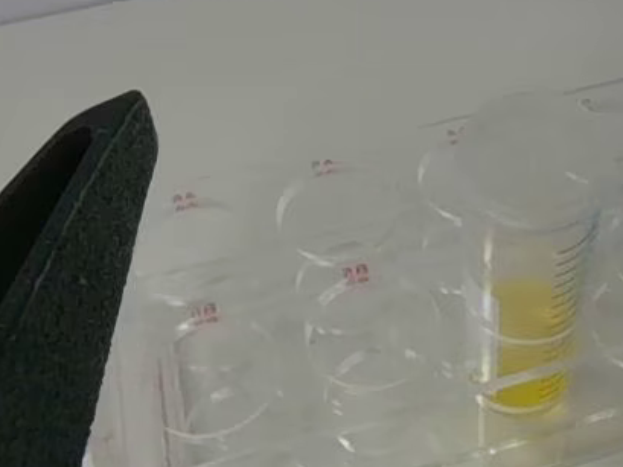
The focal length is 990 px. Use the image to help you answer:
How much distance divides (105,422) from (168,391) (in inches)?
0.77

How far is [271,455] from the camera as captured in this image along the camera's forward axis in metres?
0.293

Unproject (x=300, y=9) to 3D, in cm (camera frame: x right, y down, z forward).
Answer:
(-0.4, -9.6, 42.3)

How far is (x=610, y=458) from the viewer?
0.280 m

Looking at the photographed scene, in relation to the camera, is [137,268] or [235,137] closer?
[137,268]

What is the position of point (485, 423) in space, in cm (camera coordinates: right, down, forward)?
(5.2, 5.6, 28.9)

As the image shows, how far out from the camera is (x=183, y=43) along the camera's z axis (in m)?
0.417

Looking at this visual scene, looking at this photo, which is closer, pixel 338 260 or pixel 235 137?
pixel 338 260

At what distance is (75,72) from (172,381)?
157 mm

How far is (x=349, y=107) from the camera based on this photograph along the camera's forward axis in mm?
382

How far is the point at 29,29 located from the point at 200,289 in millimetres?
164

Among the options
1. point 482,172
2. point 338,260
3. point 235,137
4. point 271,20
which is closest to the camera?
point 482,172

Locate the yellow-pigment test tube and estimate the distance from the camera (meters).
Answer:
(529,282), 0.231 meters

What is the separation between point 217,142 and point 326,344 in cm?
10.2

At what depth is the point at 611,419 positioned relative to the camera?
0.937 feet

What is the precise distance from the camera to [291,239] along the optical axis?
345 millimetres

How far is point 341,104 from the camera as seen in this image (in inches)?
15.11

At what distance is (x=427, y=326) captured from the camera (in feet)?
1.031
